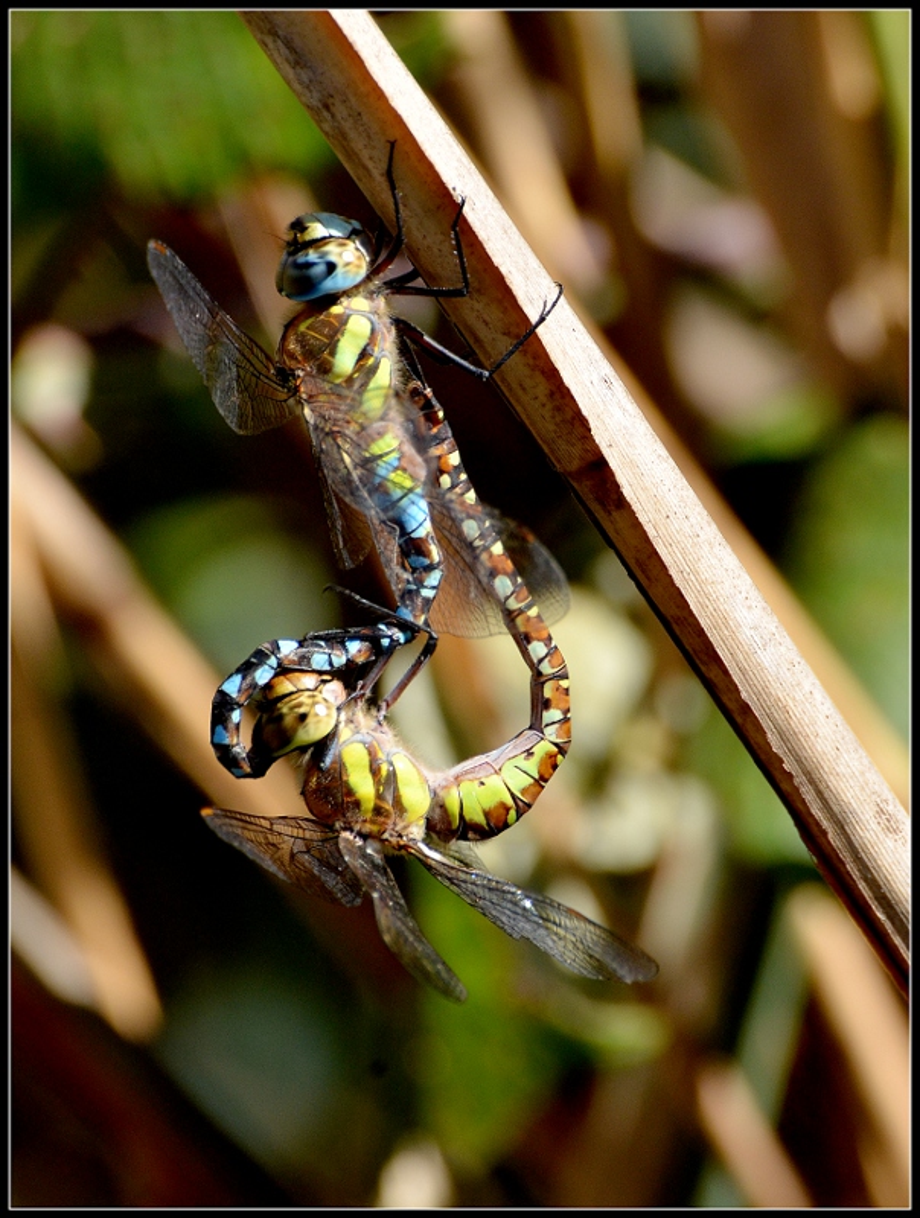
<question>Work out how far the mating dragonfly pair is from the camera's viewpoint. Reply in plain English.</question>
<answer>Looks like 14.7 cm.</answer>
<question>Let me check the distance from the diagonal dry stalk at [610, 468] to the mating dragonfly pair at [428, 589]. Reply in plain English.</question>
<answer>Around 3.8 cm.</answer>
